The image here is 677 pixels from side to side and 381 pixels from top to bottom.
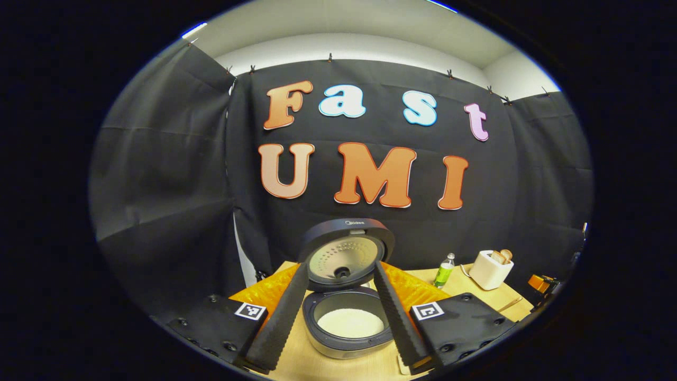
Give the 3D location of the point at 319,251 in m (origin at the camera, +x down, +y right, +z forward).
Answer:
(0.132, -0.039, 0.323)

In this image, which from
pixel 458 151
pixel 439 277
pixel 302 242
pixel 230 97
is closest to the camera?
pixel 302 242

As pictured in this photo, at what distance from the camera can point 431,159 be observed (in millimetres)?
713

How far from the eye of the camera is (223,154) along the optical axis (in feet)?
2.69

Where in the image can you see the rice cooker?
[346,325]

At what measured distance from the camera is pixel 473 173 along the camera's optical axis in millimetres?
685

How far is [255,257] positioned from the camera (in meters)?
0.99

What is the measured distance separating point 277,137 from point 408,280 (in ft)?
2.94

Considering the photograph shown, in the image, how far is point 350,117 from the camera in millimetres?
743

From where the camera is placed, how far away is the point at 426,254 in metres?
0.76

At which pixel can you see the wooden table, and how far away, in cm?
(462, 284), 51.2 cm

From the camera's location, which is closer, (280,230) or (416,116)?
(416,116)

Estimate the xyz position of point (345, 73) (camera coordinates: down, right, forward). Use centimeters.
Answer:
(-76.1, 3.8, 71.5)

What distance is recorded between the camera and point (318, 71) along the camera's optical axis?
2.400 feet

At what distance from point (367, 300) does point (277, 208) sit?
694 millimetres

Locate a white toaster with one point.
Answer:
[489, 269]

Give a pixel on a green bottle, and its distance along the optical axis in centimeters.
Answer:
[443,271], 51.3 centimeters

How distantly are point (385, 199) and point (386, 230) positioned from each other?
0.45 meters

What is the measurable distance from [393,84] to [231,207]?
122.6 centimetres

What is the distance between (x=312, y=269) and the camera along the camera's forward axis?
0.35 metres
